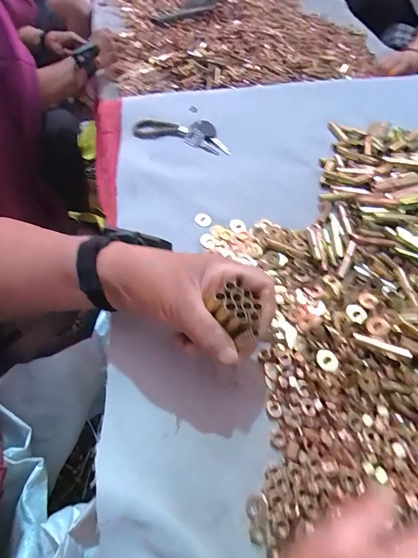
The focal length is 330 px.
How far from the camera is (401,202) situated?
37.1cm

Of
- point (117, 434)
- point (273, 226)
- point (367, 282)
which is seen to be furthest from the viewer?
point (273, 226)

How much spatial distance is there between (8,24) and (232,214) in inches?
28.36

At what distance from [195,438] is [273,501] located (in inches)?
2.92

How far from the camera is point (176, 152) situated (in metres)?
0.453

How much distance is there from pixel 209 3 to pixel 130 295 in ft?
4.063

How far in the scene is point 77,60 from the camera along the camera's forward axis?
82.6 cm

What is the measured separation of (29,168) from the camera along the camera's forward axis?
2.992 ft

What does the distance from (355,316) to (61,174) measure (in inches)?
34.40

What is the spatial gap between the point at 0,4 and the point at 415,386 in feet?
3.263

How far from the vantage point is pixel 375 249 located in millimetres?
366

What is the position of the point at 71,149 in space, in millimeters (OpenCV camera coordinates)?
(-366, -344, 886)

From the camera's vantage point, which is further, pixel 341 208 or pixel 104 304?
pixel 341 208

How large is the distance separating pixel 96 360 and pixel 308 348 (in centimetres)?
25.5

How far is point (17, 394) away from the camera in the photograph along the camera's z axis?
15.58 inches

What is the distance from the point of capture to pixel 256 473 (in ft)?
0.867

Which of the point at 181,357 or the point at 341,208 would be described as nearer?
the point at 181,357

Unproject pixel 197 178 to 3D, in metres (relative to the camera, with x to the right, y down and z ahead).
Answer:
(-0.015, -0.129, 0.431)

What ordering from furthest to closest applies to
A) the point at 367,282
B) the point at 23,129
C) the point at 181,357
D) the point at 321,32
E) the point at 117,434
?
the point at 321,32 > the point at 23,129 > the point at 367,282 > the point at 181,357 > the point at 117,434

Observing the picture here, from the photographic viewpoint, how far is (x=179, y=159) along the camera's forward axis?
444 mm

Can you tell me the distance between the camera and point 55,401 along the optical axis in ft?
1.353

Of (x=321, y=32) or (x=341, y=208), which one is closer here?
(x=341, y=208)

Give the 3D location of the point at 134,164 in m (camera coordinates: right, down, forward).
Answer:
(-0.097, -0.150, 0.437)
